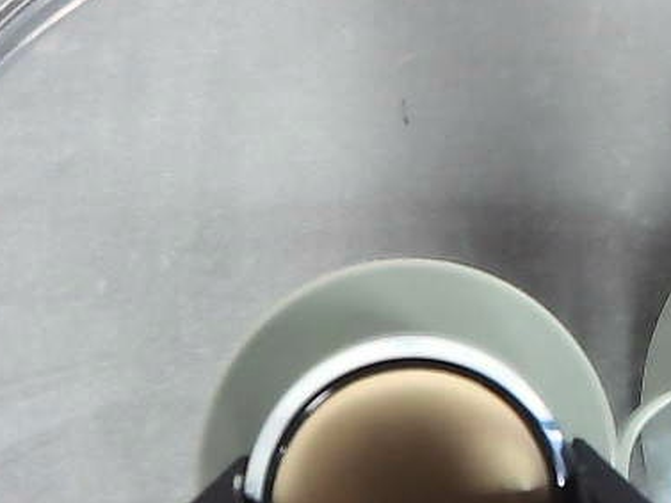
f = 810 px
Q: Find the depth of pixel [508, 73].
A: 45.5 cm
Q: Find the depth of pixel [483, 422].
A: 10.5 cm
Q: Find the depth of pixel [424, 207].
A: 44.4 cm
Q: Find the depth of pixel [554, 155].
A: 43.8 cm
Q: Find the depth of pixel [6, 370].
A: 46.4 cm
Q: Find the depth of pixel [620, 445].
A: 32.1 cm
